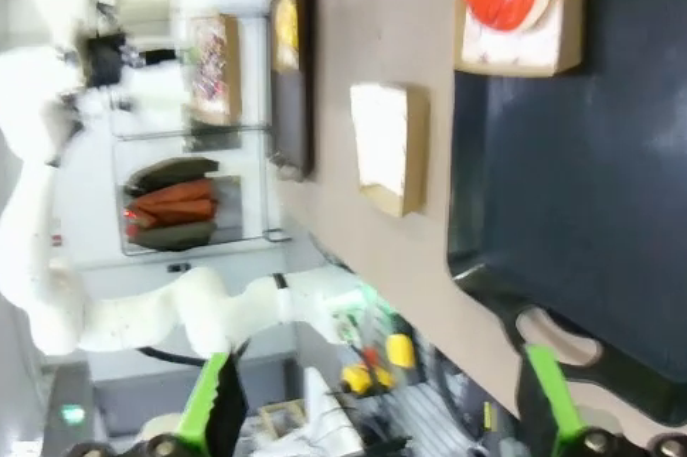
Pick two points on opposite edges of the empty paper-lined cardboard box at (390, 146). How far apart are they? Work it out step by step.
Actual size ≈ 15.6 cm
Endpoints: (390, 84), (390, 215)
Size in pixels = 215 - 84 = 131 px
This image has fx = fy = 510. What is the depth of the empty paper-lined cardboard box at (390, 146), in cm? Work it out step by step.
Depth = focal length · actual size / size in pixels = 510 · 15.6 / 131 = 60.7 cm
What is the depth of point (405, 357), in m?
0.93
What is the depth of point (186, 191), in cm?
391.7
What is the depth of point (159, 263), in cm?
410.1
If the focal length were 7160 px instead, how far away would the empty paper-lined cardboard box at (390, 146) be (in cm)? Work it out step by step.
Depth = focal length · actual size / size in pixels = 7160 · 15.6 / 131 = 852.6 cm
